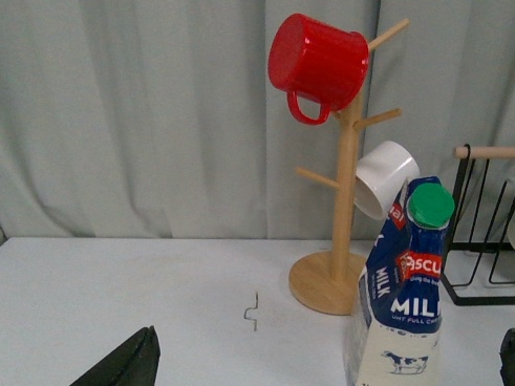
(1) How wide must the gripper open to fit around the cup seen at (318,61)?
Solution: 8.8 centimetres
(2) Camera-to-small white mug seen at (383,169) range?
Solution: 46.0 centimetres
(3) What's the depth to the cup seen at (318,61)?
Solution: 35.2 centimetres
